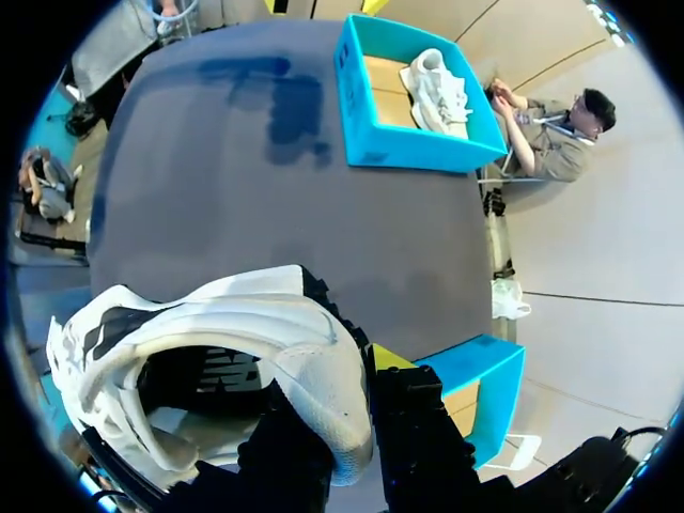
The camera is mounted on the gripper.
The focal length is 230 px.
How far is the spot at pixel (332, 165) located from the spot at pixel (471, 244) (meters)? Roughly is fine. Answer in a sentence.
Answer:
The estimated distance from the spot at pixel (471, 244) to the spot at pixel (332, 165) is 0.35 m.
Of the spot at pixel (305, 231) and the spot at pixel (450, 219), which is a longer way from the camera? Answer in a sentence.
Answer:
From the camera's viewpoint, the farther of the spot at pixel (305, 231) and the spot at pixel (450, 219) is the spot at pixel (450, 219).
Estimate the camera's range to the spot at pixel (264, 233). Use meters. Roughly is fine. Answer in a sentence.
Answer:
The range from the camera to the spot at pixel (264, 233) is 0.36 m.
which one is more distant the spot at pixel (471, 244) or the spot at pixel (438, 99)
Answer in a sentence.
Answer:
Of the two, the spot at pixel (471, 244) and the spot at pixel (438, 99), the farther is the spot at pixel (471, 244).
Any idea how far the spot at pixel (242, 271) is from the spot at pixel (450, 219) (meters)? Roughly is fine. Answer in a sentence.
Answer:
The distance of the spot at pixel (242, 271) from the spot at pixel (450, 219) is about 0.43 m.
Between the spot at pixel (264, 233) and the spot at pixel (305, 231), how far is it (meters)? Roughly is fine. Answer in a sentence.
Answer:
The real-world distance between the spot at pixel (305, 231) and the spot at pixel (264, 233) is approximately 0.07 m.
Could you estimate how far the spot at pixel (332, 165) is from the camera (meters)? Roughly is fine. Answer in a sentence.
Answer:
The spot at pixel (332, 165) sits 0.39 m from the camera.
